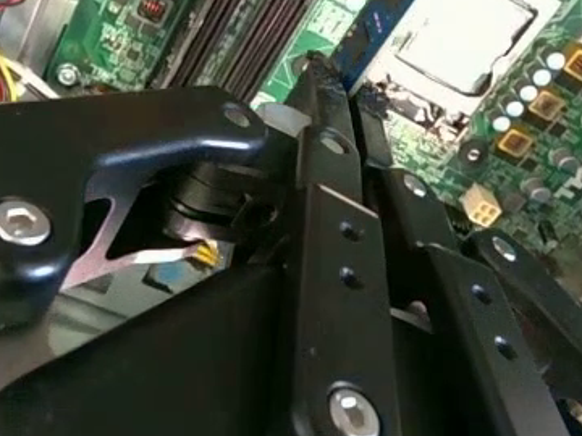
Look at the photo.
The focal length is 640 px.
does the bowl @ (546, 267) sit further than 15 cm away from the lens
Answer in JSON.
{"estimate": null}
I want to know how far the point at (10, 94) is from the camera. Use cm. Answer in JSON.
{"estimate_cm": 20.3}
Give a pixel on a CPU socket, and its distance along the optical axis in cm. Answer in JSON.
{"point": [468, 33], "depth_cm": 21.2}
